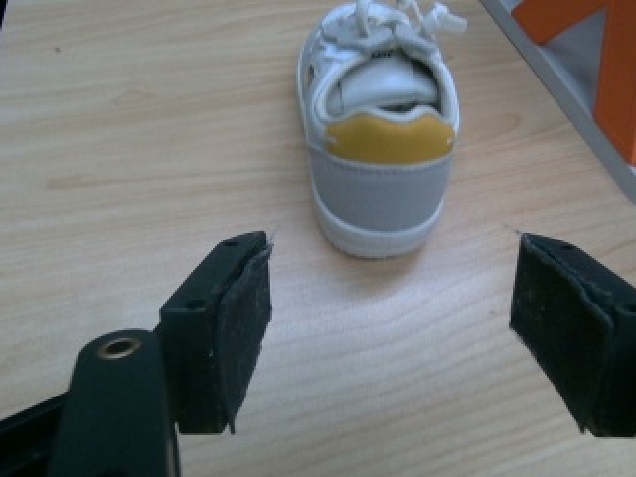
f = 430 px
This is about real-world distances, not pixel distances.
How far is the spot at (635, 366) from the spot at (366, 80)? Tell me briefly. Somewhere around 14.9 cm.
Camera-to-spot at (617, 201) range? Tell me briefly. Its depth is about 21.7 cm.
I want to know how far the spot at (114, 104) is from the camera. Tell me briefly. It's 25.0 cm away.
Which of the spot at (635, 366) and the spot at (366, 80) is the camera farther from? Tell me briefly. The spot at (366, 80) sits farther back.
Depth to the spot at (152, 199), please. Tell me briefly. The spot at (152, 199) sits about 21.5 cm away.
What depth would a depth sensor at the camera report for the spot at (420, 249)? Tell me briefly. Maybe 20.1 cm.
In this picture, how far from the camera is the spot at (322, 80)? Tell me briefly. 17.7 cm from the camera.
